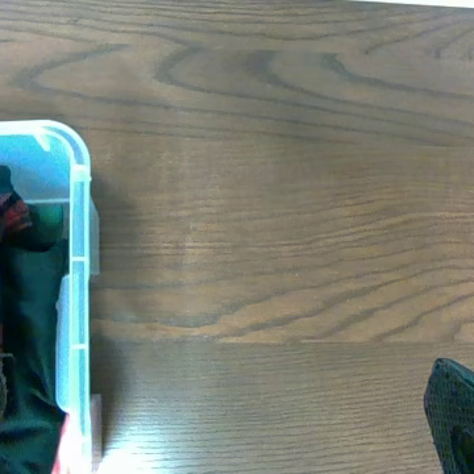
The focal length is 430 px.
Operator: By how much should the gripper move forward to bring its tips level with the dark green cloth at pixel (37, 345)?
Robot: Roughly 141 millimetres
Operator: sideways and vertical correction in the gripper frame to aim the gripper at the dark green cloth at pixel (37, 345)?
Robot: 112 millimetres to the left; 102 millimetres down
